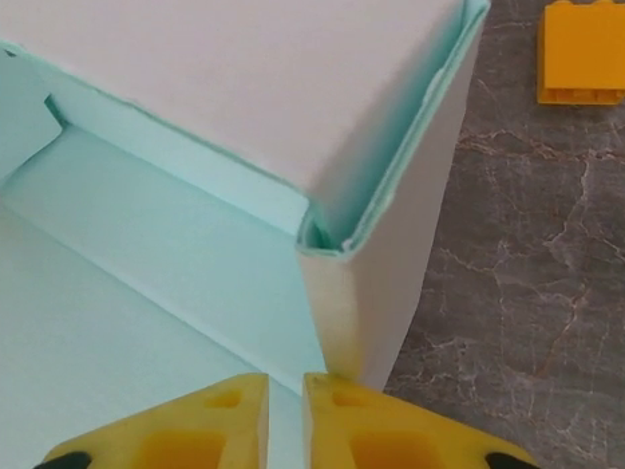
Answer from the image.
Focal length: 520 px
[request] Compute the depth of the grey worktop at (548, 324) in camera coordinates. Roughly is fine. Don't guess: give "n/a" if it isn't shown.
[reply] 0.21 metres
[request] Camera distance of the small orange block? Roughly is fine. Don't guess: give "n/a" if it isn't shown.
[reply] 0.21 metres
[request] Do you see a mint-green paper box anywhere? Return a boolean.
[reply] true
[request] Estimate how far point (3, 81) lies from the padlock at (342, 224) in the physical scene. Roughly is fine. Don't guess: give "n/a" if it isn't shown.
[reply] n/a
